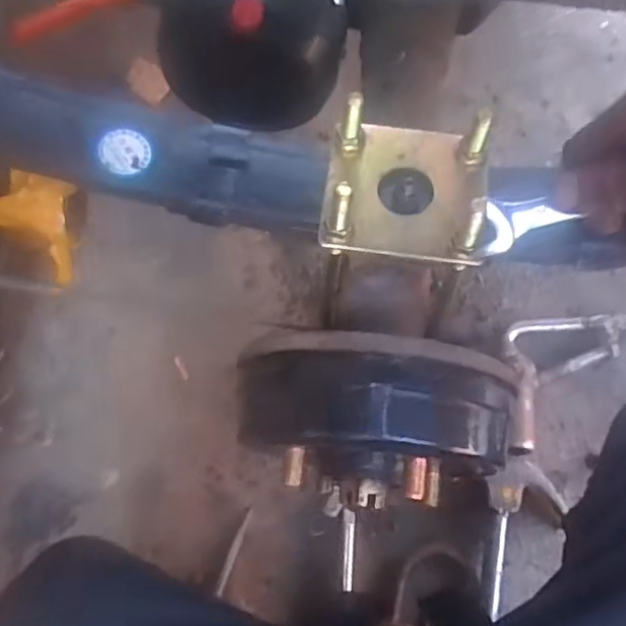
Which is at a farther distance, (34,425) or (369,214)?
(34,425)

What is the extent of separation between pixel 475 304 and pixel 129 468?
1.277 ft

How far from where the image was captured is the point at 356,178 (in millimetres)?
351

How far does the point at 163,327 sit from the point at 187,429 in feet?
0.354

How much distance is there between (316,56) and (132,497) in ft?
1.434

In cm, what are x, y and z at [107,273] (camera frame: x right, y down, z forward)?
(-21.5, -4.1, 68.8)

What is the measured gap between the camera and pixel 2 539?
628mm

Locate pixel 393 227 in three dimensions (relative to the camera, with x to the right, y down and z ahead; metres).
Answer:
(0.042, -0.045, 0.341)

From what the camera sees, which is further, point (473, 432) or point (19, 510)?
point (19, 510)

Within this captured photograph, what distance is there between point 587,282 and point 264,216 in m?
0.495

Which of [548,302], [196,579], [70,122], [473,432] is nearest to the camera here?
[70,122]

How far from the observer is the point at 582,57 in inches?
31.21

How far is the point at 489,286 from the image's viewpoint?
0.695 metres

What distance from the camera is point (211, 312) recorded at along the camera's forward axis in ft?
2.274

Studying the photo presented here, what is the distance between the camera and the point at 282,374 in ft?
1.184

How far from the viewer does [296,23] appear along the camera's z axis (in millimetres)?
444

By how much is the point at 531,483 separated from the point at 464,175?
377 mm

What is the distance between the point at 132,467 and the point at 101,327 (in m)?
0.146

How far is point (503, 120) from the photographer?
0.767 meters

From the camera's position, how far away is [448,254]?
1.114 feet

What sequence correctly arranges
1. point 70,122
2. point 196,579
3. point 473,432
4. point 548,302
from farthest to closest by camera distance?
point 548,302, point 196,579, point 473,432, point 70,122

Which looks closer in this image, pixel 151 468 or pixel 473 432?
pixel 473 432

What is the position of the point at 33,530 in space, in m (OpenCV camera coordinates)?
(-0.272, 0.212, 0.639)
